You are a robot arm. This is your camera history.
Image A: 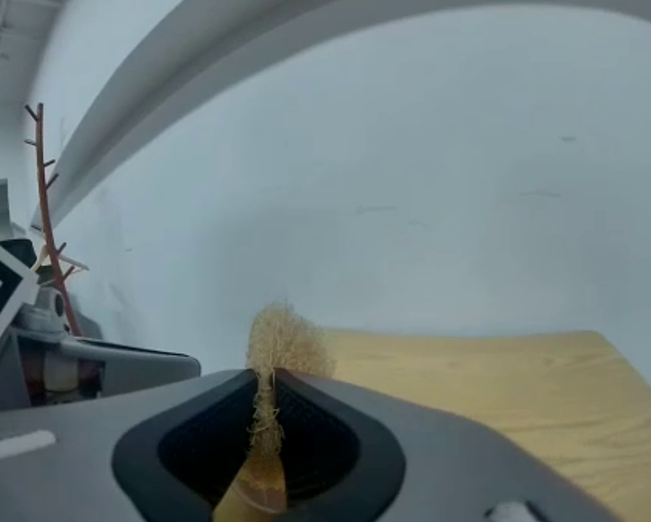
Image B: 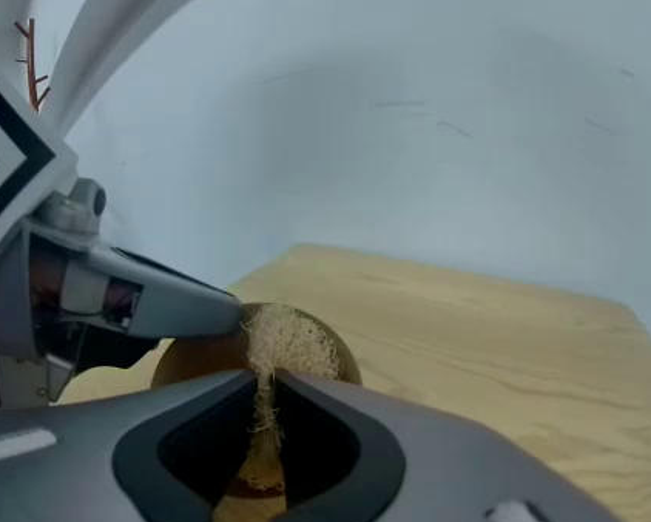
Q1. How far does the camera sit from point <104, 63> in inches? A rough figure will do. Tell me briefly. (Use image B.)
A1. In camera coordinates, point <104, 63> has a depth of 17 inches.

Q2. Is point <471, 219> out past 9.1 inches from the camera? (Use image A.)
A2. Yes.

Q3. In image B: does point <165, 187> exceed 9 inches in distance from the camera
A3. Yes.

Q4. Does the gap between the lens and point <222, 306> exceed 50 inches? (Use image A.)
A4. No.

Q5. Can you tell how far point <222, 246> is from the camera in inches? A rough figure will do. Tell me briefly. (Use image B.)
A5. By my estimate, point <222, 246> is 22 inches from the camera.

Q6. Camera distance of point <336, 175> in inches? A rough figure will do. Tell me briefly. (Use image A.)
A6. Looking through the camera, point <336, 175> is about 17 inches away.

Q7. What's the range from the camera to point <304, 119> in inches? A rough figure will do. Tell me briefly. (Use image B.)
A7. In camera coordinates, point <304, 119> has a depth of 14 inches.

